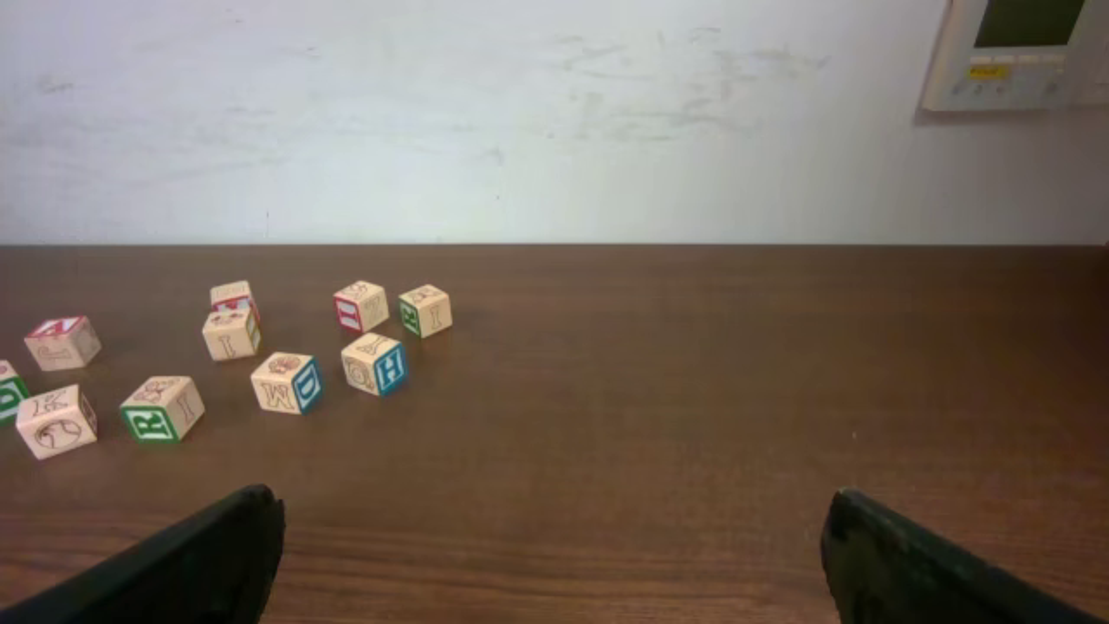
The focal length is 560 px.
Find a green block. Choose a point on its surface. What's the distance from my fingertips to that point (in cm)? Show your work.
Where the fingertips would meet: at (548, 516), depth ≈ 9.5 cm
Green block: at (148, 422), depth ≈ 35.3 cm
Forward = object depth - fingertip depth = 35.3 - 9.5 = 25.8 cm
Right of the fingertips ≈ -25.4 cm
Down from the fingertips ≈ 3.6 cm
Distance = sqrt(forward^2 + right^2 + down^2) = sqrt(25.8^2 + (-25.4)^2 + 3.6^2) = 36.4 cm
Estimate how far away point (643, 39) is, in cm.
53.0
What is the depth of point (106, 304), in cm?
53.0
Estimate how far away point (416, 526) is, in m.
0.302
